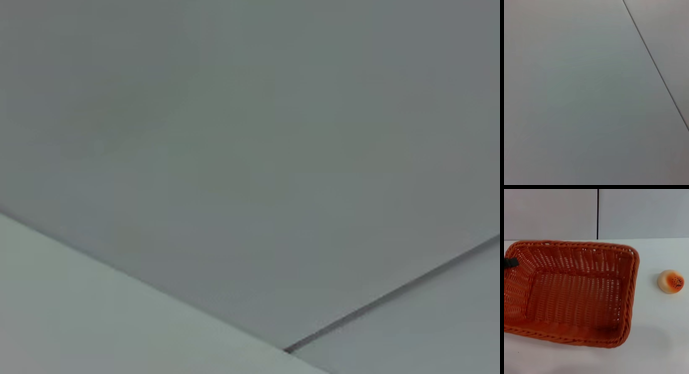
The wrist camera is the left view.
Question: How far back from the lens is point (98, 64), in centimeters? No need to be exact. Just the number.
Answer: 29

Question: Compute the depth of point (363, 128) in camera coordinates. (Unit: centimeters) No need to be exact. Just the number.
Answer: 33

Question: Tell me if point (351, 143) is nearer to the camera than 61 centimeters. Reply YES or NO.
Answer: YES.

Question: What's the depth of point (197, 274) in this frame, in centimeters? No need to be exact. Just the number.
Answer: 39

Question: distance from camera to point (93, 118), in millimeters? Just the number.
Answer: 305

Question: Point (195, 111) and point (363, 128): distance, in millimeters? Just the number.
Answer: 58

